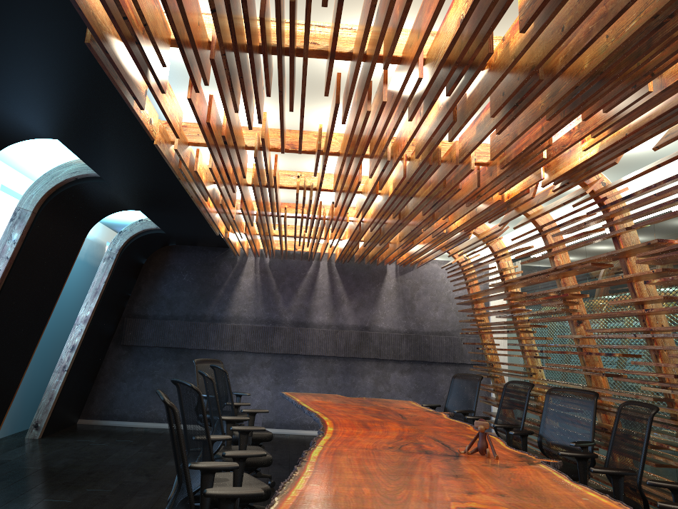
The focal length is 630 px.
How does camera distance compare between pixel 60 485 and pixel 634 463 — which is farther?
pixel 60 485

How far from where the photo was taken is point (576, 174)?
16.6 ft

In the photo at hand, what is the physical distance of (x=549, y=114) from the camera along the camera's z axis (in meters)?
3.76

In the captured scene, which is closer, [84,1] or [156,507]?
[84,1]

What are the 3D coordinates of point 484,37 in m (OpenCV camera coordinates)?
(0.67, -0.99, 2.78)

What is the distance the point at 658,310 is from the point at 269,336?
7489 millimetres

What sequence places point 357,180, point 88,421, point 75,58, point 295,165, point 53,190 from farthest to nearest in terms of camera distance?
point 88,421 > point 295,165 > point 53,190 > point 357,180 > point 75,58

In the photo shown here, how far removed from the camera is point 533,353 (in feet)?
27.1

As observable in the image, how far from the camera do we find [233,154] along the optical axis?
5027mm

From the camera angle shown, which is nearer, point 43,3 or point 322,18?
point 43,3

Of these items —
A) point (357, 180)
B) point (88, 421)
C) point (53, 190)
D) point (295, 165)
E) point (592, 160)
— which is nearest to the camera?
point (592, 160)

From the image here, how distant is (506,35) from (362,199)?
3574mm

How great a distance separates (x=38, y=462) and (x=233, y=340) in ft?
13.2

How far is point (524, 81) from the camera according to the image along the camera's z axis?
10.7 ft

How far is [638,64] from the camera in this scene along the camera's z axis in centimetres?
301

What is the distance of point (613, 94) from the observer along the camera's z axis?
340 centimetres

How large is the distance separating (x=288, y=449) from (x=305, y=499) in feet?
22.0

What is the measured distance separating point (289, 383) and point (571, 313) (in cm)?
582

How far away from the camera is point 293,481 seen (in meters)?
3.50

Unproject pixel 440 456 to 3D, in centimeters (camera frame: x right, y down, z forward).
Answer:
(70, 136, 456)

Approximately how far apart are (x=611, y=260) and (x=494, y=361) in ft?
13.4

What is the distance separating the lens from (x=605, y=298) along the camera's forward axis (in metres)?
7.96

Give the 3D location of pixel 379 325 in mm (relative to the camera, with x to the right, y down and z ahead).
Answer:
(715, 1233, 11474)
